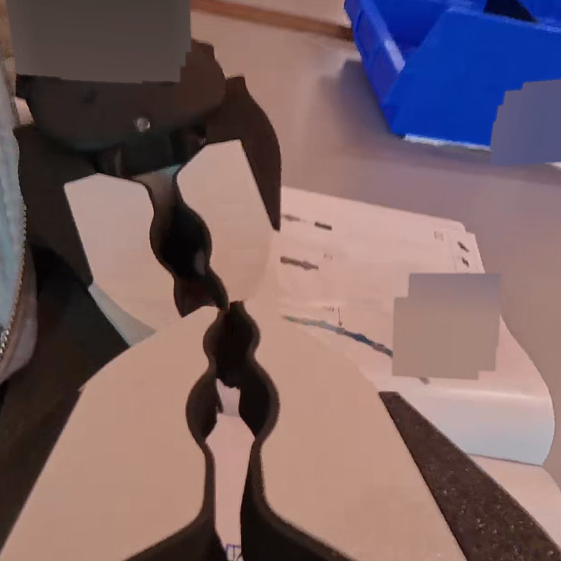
**Question:** Compute the depth of the point at (253, 268) in camera coordinates.
Options: 0.160 meters | 0.074 meters | 0.760 meters | 0.349 meters
**Answer:** 0.160 meters

**Question:** Tell me the distance between the camera and the point at (336, 416).
Options: 0.049 meters | 0.087 meters
**Answer:** 0.087 meters

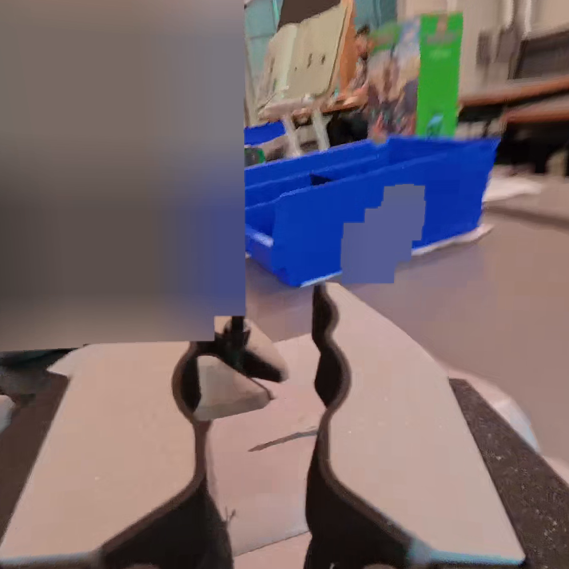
**Question:** Compute the depth of the point at (534, 59) in camera coordinates.
Options: 5.701 meters | 3.051 meters
**Answer:** 3.051 meters

**Question:** Tell me the distance between the camera and the point at (263, 135).
Options: 2.402 meters | 1.666 meters
**Answer:** 1.666 meters

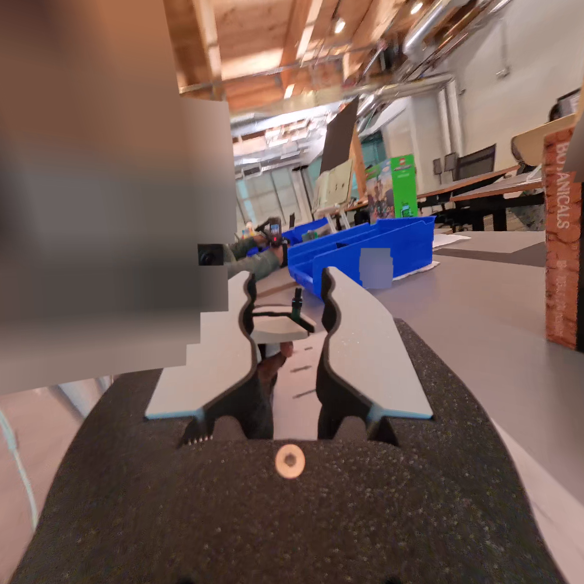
**Question:** Compute the depth of the point at (466, 273) in camera coordinates.
Options: 0.452 meters | 0.281 meters | 0.174 meters | 0.728 meters
**Answer:** 0.452 meters

**Question:** Tell me the distance between the camera and the point at (293, 366).
Options: 0.327 meters | 0.701 meters | 0.071 meters | 0.153 meters
**Answer:** 0.327 meters

